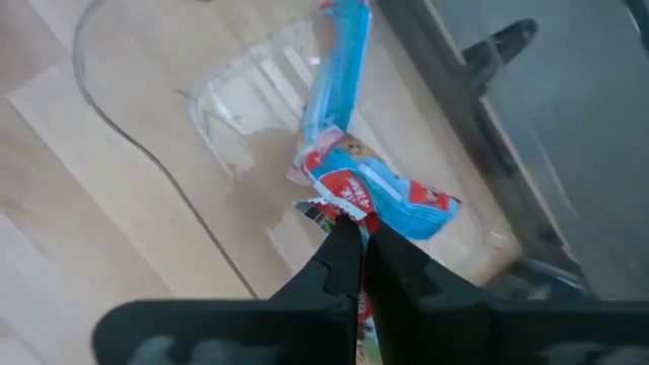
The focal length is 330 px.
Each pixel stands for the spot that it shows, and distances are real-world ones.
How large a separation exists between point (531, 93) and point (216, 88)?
0.239m

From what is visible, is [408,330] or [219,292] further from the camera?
[219,292]

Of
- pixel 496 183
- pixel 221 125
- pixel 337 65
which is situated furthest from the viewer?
pixel 496 183

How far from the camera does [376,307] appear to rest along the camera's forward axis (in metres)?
0.083

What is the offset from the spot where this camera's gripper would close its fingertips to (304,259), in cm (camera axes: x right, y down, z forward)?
(-2.5, 4.0, 13.8)

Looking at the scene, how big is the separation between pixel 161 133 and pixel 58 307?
139mm

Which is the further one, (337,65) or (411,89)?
(411,89)

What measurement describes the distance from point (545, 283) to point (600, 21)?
0.715ft

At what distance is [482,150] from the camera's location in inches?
10.03

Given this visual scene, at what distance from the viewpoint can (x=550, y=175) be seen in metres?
0.263

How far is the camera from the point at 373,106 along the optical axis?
242 millimetres

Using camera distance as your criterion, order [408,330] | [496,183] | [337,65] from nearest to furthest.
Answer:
1. [408,330]
2. [337,65]
3. [496,183]

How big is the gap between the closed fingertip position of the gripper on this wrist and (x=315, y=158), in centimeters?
9.2

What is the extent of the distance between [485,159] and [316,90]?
0.144 meters

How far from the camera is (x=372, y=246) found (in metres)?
0.085

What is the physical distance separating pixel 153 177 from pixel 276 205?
0.282ft

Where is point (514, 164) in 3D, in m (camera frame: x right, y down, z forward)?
(0.148, -0.013, 0.254)

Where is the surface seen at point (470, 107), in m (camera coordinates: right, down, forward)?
(0.110, -0.056, 0.247)

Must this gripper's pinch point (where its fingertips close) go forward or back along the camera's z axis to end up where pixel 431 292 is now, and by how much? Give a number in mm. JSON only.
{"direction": "back", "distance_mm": 50}

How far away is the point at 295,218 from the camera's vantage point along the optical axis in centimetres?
24.2

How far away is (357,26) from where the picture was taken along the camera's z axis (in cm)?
19.9

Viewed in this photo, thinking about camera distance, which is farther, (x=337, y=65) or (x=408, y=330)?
(x=337, y=65)

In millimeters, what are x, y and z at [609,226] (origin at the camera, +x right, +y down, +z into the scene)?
(250, 39, 284)

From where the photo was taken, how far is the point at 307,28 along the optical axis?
0.229 m

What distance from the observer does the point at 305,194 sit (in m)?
0.241

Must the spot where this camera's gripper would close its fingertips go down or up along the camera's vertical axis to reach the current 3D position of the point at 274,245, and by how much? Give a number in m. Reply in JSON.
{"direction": "down", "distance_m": 0.029}

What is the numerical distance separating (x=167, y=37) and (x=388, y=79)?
6.11 inches
